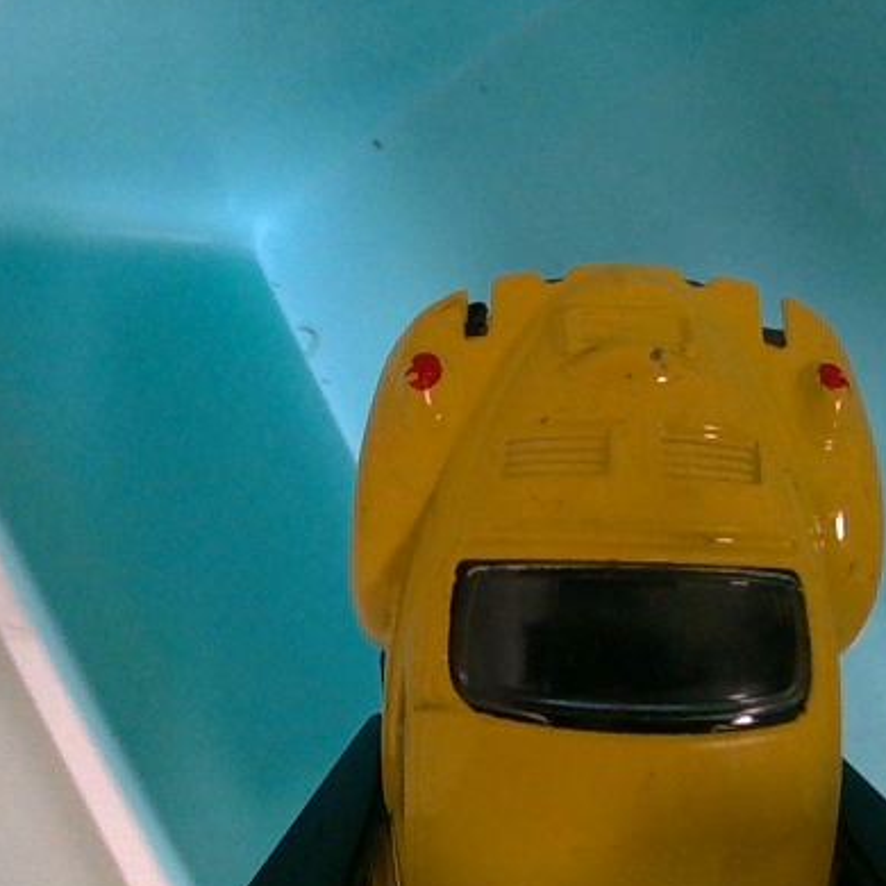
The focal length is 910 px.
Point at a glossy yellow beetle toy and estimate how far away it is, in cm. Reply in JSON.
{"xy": [619, 528], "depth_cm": 6.8}
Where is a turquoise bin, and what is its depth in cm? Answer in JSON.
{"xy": [151, 210], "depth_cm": 21.4}
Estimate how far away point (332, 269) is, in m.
0.23
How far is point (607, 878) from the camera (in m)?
0.07
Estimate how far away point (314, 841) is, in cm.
7.3
